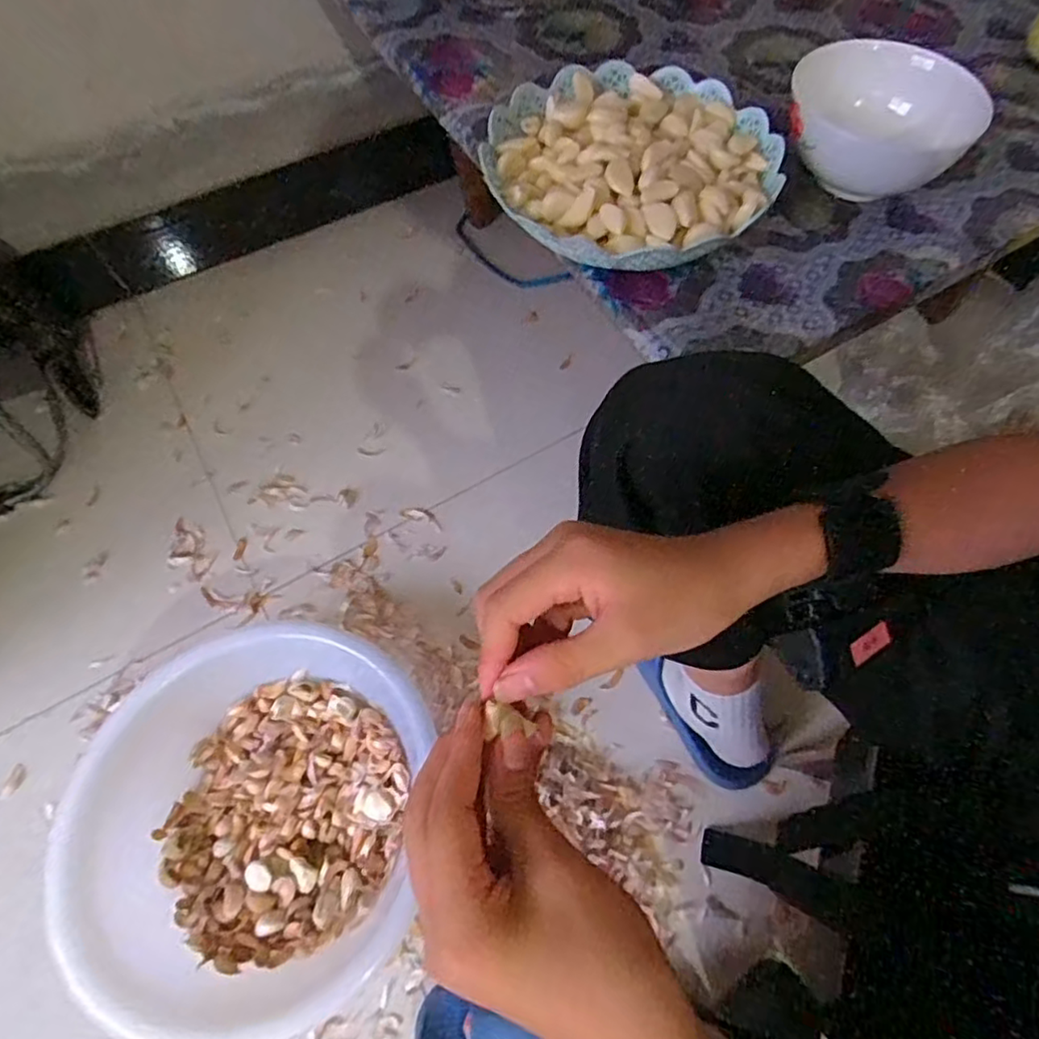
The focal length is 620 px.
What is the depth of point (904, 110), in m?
0.453
